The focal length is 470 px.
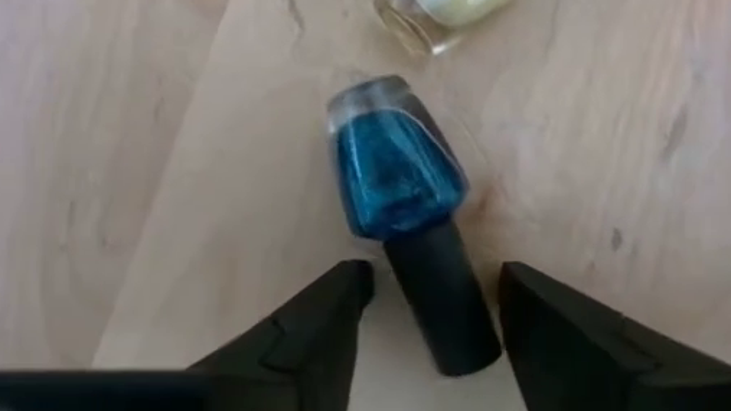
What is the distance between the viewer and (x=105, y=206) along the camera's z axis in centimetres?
11.4

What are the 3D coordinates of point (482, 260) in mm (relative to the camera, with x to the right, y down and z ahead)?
(27, 13, 108)

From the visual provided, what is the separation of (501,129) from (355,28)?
41 millimetres

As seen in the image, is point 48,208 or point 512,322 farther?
point 48,208

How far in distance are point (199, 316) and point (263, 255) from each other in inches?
0.85

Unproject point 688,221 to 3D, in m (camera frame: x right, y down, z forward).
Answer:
(0.074, 0.004, 0.103)

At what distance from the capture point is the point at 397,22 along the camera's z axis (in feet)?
0.337

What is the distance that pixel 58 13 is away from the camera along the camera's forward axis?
4.39 inches

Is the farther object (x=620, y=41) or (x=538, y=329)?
(x=620, y=41)

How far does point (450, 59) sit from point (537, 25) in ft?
0.069

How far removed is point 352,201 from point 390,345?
0.039 m

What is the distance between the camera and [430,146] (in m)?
0.092

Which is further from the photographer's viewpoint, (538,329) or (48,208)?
(48,208)

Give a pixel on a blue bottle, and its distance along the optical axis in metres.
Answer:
[398, 183], 0.089 metres

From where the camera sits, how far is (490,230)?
0.107 meters

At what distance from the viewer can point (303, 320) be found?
0.239 ft

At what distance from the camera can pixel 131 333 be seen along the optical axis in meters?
0.115

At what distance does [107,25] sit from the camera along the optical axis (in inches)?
4.36
